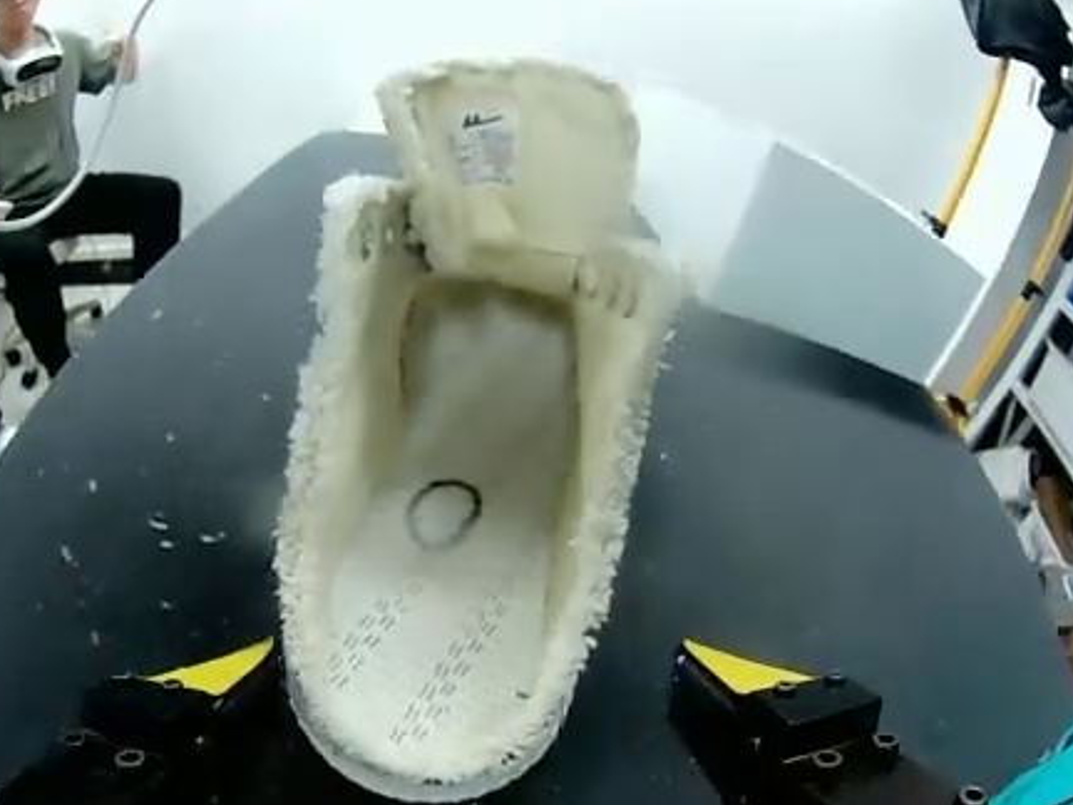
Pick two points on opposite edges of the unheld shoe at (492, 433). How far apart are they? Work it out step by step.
True size ≈ 7.9 cm
Edge pixels: (296, 404), (640, 455)
Size in the image = √((640 − 296)² + (455 − 404)²) = 348 px
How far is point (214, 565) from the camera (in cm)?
14.9
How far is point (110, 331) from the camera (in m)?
0.22
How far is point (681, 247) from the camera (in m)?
0.40
